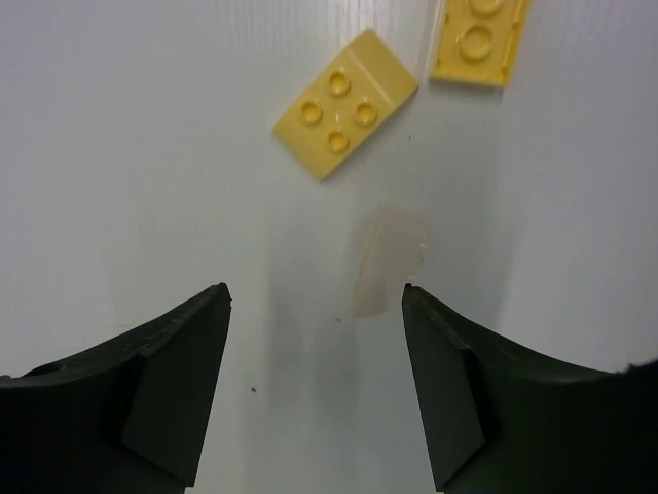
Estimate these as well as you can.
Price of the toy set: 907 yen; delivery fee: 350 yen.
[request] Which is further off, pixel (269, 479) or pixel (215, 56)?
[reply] Pixel (269, 479)
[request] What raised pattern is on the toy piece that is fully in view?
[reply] Four round studs
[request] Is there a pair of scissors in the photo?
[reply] No, there isn't.
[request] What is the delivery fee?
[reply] The delivery fee is 350 yen.
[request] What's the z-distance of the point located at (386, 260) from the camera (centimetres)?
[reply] 20.6 cm
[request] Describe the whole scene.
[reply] Two black gripper fingers reach in from the bottom corners over a pale, smooth surface. Near the top are two yellow toy bricks, one of them cut off by the edge of the photo. A faint beige patch and a few dark specks also show on the surface.
